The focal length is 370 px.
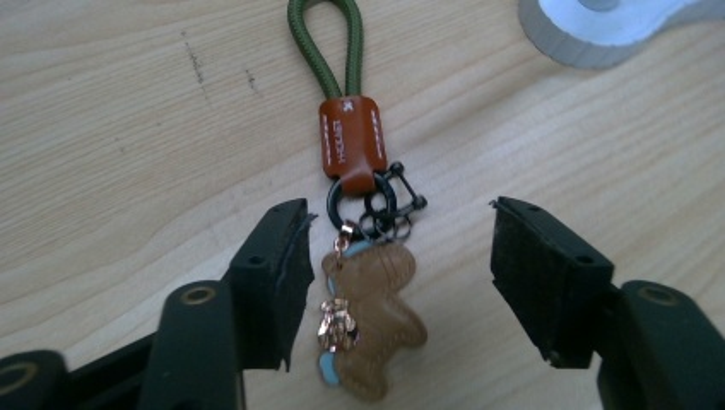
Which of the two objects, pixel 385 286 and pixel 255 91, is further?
pixel 255 91

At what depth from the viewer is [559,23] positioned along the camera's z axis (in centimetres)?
15.6

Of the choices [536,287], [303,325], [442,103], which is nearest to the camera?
[536,287]

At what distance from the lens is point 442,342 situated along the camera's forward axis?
0.142 meters

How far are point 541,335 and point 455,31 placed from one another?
0.143 m

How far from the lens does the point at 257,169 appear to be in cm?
15.8

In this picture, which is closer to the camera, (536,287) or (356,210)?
(536,287)

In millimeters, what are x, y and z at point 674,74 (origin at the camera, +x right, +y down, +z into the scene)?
(140, -59, 166)

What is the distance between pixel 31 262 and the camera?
15.0 centimetres

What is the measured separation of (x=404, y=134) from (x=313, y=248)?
6.2 cm

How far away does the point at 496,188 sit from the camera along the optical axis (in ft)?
0.509

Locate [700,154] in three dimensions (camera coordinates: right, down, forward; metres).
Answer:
(0.144, -0.022, 0.157)

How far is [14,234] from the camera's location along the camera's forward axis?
6.02 inches

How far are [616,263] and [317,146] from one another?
131mm

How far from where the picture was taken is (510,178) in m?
0.156

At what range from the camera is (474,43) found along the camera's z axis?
0.171 m

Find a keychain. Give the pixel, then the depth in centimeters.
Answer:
[370,322], 14.0 centimeters

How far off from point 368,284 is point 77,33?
0.590ft
